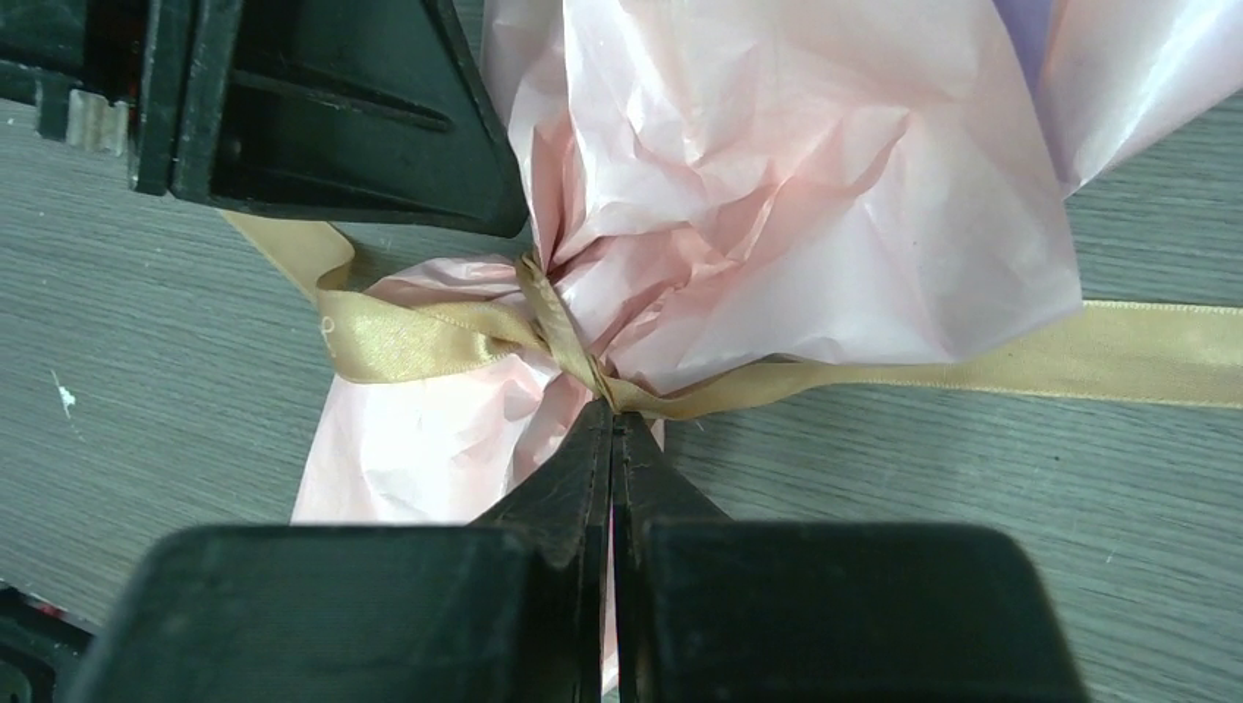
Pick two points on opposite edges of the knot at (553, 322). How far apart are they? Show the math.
True size ≈ 3.8 cm
Endpoints: (517, 264), (598, 396)
Size in pixels = √((598 − 517)² + (396 − 264)²) = 155 px
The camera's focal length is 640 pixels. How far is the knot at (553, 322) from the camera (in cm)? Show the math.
Depth = focal length × true size ÷ size in pixels = 640 × 3.8 ÷ 155 = 15.7 cm
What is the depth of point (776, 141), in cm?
13.4
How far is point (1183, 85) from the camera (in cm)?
10.9
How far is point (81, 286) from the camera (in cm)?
27.7
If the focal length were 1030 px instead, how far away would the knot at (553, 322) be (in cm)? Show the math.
Depth = focal length × true size ÷ size in pixels = 1030 × 3.8 ÷ 155 = 25.3 cm
